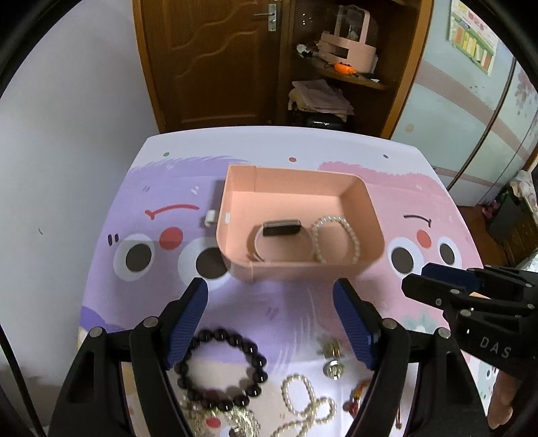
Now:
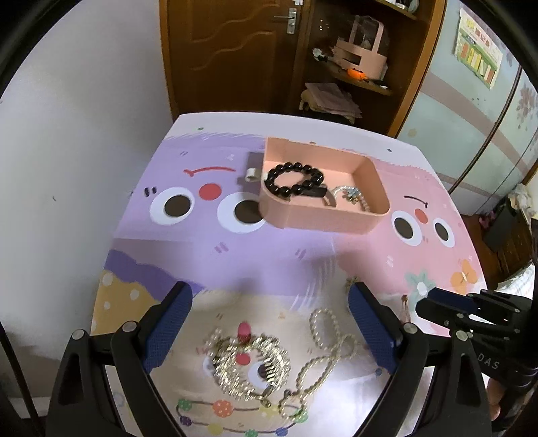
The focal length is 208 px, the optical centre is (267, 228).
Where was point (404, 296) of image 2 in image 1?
hidden
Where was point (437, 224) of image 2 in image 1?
[442, 246]
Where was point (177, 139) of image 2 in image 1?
[141, 170]
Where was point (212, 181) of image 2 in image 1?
[174, 223]
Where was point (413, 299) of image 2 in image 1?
hidden
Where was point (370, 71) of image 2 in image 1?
[359, 64]
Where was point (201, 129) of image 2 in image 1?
[167, 155]
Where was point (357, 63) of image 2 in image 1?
[344, 56]
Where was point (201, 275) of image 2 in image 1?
hidden
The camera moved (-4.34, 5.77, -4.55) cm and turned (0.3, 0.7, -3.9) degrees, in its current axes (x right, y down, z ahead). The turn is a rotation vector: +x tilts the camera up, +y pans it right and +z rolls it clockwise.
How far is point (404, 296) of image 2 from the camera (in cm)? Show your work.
In image 1: hidden, so can't triangulate
Estimated depth ~ 22.1 cm
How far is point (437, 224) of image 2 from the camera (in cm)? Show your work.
In image 1: (442, 246)
Lens distortion: too large to triangulate
Estimated depth ~ 30.1 cm
